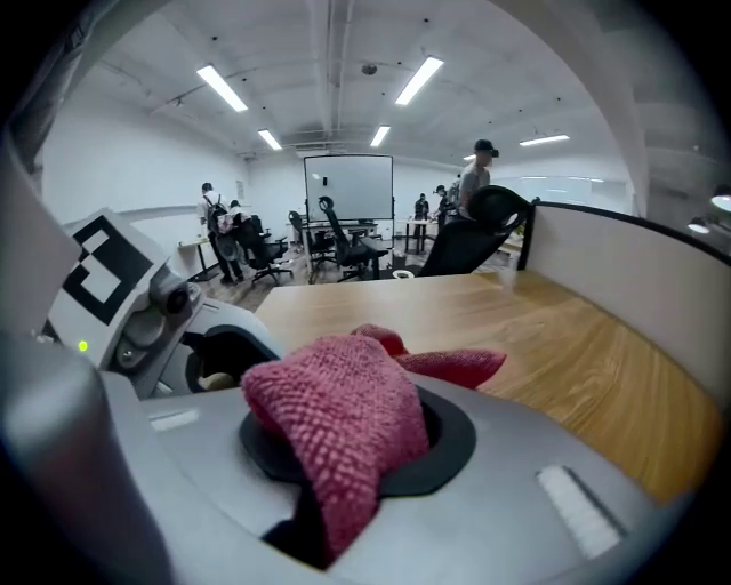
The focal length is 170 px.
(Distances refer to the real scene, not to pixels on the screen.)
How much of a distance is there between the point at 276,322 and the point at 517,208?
789mm

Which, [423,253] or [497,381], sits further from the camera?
[423,253]

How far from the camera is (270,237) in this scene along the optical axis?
5565 millimetres

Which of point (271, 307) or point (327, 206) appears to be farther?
point (327, 206)

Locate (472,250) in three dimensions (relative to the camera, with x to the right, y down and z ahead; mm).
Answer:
(479, -166, 689)

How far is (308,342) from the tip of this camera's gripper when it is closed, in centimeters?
13.7

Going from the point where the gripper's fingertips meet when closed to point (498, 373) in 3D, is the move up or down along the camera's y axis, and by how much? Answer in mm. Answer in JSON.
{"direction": "down", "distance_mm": 45}

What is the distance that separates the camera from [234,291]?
2.288m

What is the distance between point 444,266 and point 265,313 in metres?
0.703

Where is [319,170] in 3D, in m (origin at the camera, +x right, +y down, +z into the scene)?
(-0.625, -1.612, 2.065)

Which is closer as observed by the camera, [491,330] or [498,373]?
[498,373]

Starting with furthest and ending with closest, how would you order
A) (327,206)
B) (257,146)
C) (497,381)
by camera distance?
1. (257,146)
2. (327,206)
3. (497,381)

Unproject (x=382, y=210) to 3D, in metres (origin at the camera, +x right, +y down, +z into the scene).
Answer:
(0.249, -1.115, 2.358)

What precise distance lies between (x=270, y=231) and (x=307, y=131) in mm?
3406

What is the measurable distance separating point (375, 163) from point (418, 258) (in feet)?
7.088

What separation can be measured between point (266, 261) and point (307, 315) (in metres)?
2.341

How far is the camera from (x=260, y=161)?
14.422 feet

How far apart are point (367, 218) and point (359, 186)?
0.467 metres

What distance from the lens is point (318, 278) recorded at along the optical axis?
2.712 metres

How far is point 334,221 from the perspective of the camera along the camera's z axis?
183.1cm

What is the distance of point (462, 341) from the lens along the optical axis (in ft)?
0.700

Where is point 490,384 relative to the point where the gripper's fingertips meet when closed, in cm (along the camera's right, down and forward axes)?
(14.2, 5.1, 4.0)

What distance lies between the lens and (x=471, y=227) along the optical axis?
21.36 inches

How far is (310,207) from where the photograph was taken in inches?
88.46

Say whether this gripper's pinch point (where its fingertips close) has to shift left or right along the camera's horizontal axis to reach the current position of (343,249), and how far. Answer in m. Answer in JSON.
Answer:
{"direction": "left", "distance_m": 0.248}

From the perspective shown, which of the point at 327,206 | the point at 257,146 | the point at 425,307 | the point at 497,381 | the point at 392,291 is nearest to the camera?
the point at 497,381

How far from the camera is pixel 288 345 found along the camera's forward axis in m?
0.216
